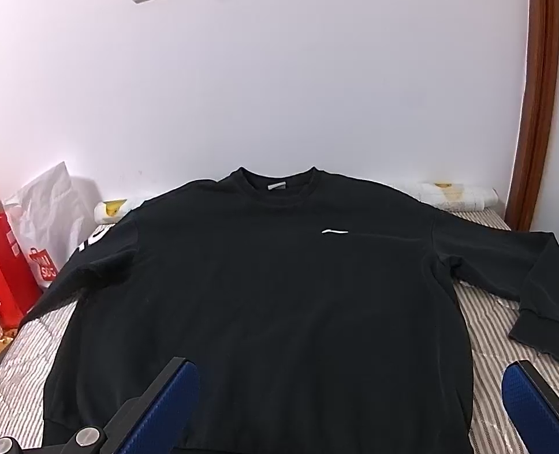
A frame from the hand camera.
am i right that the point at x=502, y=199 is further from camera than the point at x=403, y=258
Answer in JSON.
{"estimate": true}
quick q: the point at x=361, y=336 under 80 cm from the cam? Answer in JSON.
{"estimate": true}
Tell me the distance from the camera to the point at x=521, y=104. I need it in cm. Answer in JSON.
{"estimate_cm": 63.0}
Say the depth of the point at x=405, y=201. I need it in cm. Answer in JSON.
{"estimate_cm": 66.1}
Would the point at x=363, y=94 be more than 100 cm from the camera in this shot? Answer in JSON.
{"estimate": false}
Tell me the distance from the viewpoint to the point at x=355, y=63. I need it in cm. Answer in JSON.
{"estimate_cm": 64.7}
